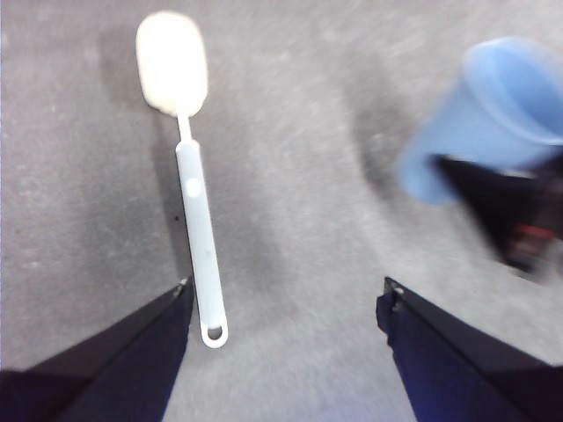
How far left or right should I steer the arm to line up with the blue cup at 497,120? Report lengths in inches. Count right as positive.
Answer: +5.1
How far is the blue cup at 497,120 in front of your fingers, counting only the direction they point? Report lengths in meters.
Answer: 0.149
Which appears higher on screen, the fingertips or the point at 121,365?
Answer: the fingertips
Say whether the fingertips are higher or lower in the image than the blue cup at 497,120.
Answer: lower
